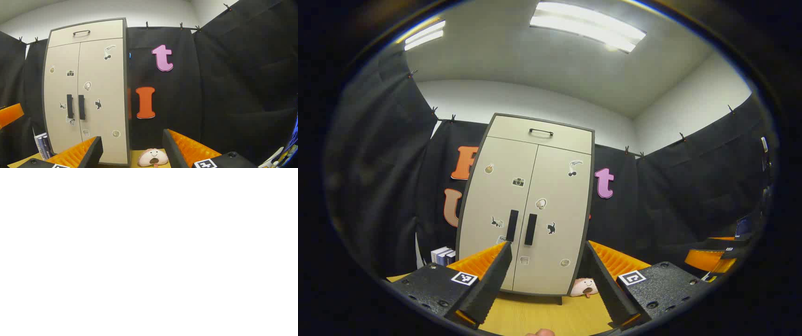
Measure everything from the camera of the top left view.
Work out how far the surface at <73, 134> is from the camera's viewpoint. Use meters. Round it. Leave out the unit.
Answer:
0.6
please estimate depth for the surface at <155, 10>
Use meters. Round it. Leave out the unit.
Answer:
2.0
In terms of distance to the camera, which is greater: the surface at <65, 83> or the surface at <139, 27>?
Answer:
surface at <139, 27>
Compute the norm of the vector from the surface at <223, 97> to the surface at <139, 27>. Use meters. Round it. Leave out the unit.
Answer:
1.3
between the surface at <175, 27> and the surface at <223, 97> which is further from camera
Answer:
surface at <175, 27>
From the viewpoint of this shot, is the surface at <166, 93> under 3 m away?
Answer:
Yes.
